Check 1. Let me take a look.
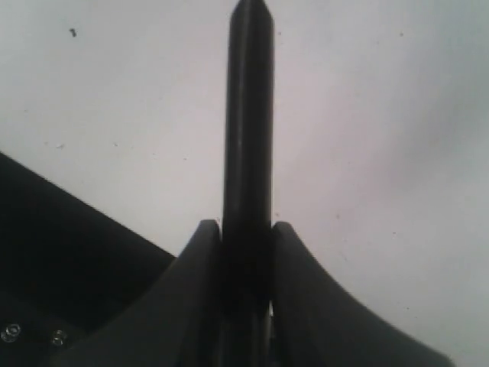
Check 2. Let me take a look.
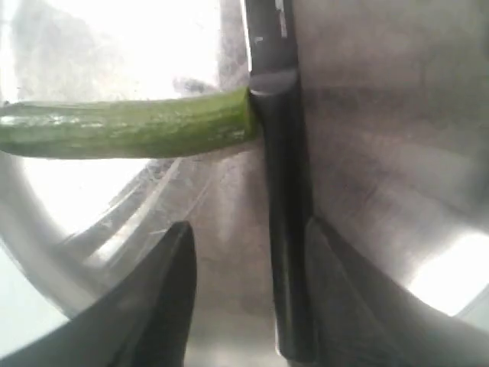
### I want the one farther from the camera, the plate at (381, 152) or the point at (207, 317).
Farther: the point at (207, 317)

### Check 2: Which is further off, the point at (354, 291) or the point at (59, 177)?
The point at (59, 177) sits farther back.

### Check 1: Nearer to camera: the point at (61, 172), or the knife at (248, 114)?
The knife at (248, 114), I think.

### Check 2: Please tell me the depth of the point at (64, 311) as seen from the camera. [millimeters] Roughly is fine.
Close to 187 mm.

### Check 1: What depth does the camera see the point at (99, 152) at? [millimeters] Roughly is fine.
The camera is 184 mm from the point at (99, 152).

